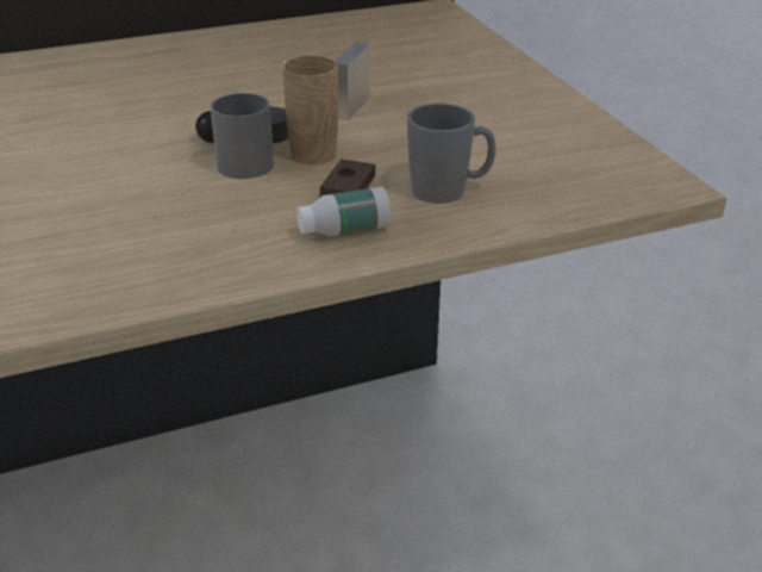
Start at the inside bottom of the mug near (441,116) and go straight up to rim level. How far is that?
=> about 9 cm
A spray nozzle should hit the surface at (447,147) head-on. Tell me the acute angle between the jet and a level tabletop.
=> about 2°
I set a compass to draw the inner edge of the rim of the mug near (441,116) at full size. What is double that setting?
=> about 7 cm
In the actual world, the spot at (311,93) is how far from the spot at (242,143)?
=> about 10 cm
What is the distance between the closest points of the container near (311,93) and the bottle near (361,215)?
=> about 14 cm
